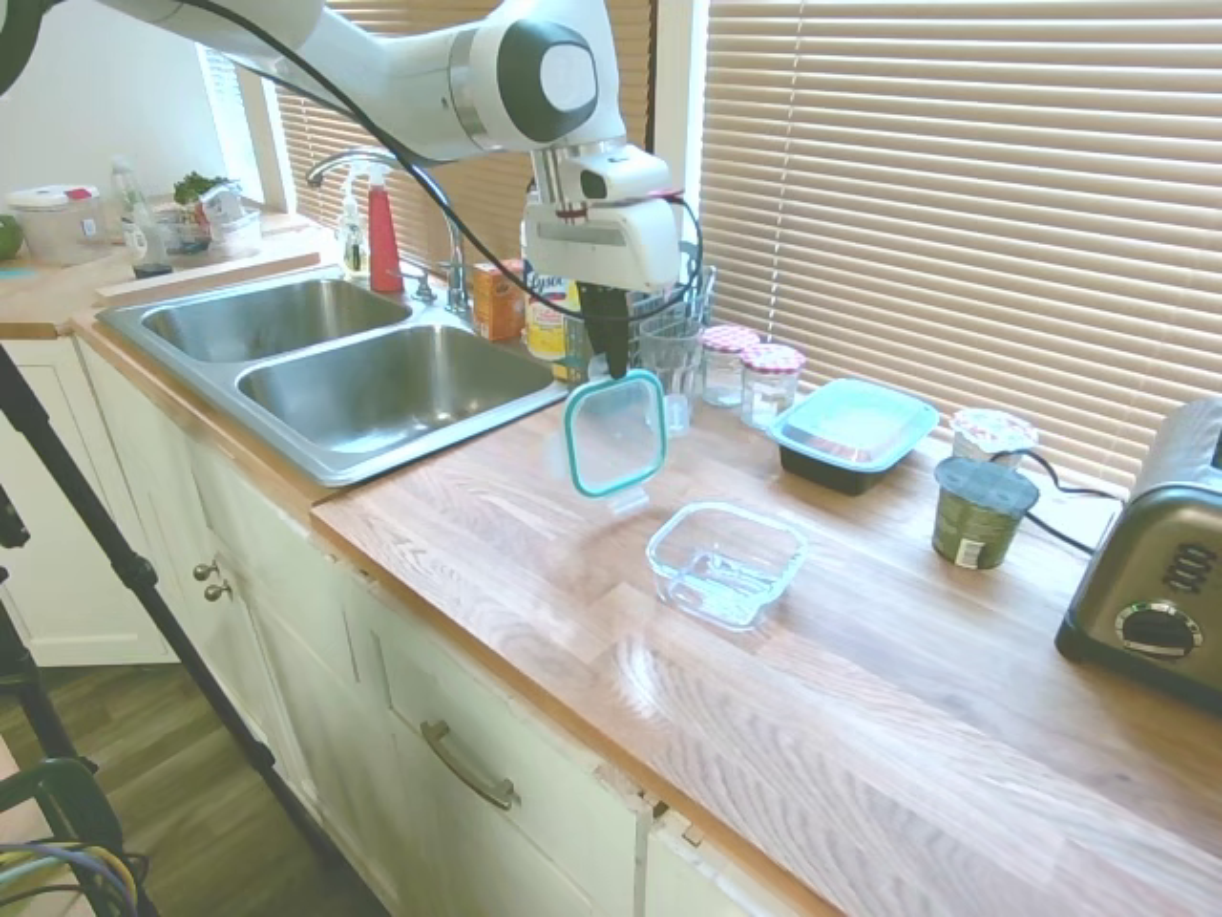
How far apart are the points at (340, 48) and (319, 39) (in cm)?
2.0
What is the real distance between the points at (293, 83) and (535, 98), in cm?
16.4
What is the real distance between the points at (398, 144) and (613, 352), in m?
0.265
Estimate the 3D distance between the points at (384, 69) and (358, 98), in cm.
3.6
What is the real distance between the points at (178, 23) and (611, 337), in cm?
42.8
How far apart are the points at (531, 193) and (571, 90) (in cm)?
20.2
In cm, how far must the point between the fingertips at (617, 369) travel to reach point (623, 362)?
1.3
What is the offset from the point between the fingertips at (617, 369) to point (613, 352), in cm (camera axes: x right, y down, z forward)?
-0.4, -1.4, -2.4
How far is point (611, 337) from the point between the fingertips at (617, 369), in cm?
4.4
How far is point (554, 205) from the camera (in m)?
0.700
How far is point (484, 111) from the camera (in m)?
0.541
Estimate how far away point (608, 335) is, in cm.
72.7
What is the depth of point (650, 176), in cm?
61.0
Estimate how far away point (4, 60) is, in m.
0.255
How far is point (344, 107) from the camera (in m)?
0.554
